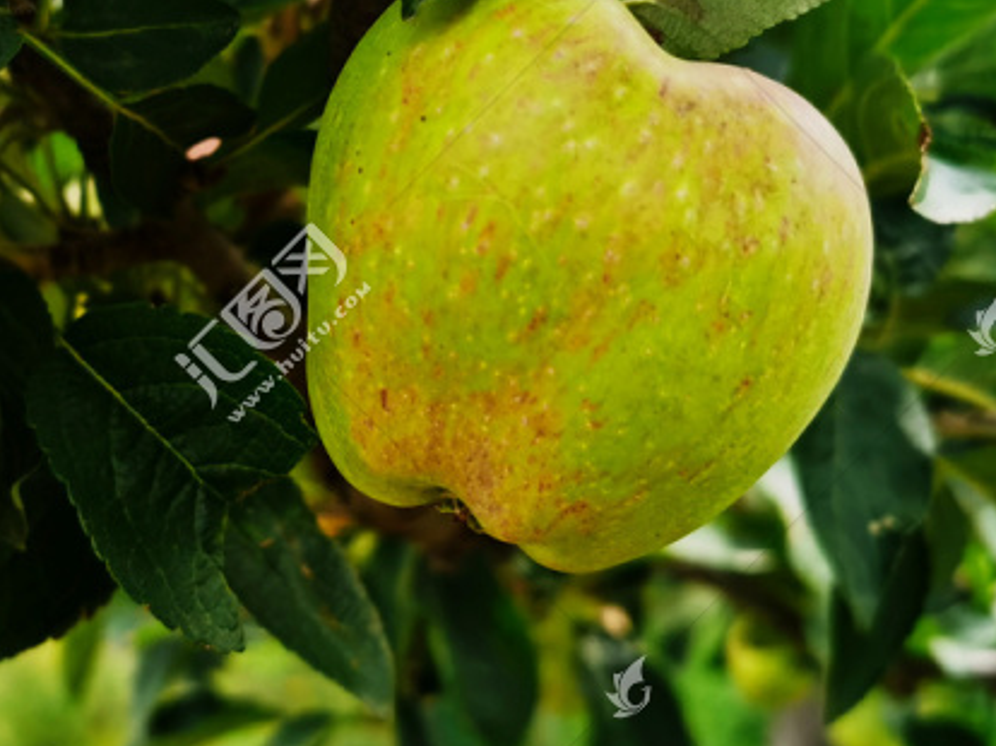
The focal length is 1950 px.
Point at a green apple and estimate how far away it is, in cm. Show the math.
Location: (573, 270)
Endpoints: (395, 10), (727, 501)
Size in pixels = √((727 - 395)² + (501 - 10)²) = 593 px
Real size ≈ 7.4 cm
Depth = focal length · real size / size in pixels = 1950 · 7.4 / 593 = 24.3 cm
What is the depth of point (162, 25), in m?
0.27
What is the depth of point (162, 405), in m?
0.28
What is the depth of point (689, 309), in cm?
23.9
